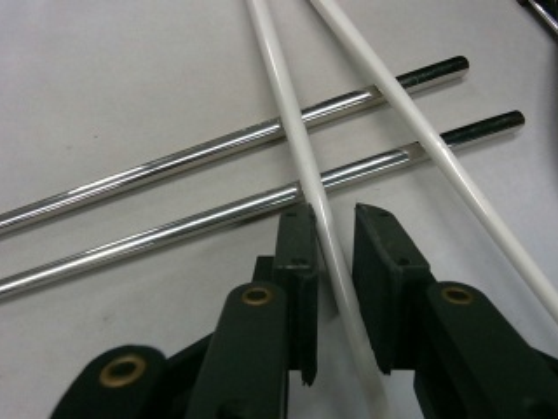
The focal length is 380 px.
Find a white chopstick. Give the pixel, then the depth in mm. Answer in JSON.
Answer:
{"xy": [318, 205], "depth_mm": 100}

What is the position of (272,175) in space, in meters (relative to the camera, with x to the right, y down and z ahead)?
(-0.002, -0.011, 0.124)

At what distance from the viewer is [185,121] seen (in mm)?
130

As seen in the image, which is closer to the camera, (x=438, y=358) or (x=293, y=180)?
(x=438, y=358)

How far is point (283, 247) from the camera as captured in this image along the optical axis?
0.08 meters

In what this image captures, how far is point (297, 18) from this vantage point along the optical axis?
6.09 inches

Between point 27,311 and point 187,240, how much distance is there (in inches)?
1.74

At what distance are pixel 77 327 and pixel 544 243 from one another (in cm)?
14.4

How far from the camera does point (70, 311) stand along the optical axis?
0.10 m

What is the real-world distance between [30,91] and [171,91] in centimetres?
4.6

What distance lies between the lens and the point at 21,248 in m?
0.11

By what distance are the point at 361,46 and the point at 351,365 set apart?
11.7 centimetres

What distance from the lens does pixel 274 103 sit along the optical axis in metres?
0.14

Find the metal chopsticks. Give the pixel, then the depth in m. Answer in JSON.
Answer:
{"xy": [189, 159], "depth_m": 0.122}

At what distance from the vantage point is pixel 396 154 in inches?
5.03

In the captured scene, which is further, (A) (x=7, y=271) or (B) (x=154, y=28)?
(B) (x=154, y=28)

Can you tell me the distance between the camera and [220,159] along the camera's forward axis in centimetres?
12.5

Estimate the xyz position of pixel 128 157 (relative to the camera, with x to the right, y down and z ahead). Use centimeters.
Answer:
(-4.8, -1.6, 12.3)

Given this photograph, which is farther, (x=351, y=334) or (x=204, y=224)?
(x=204, y=224)
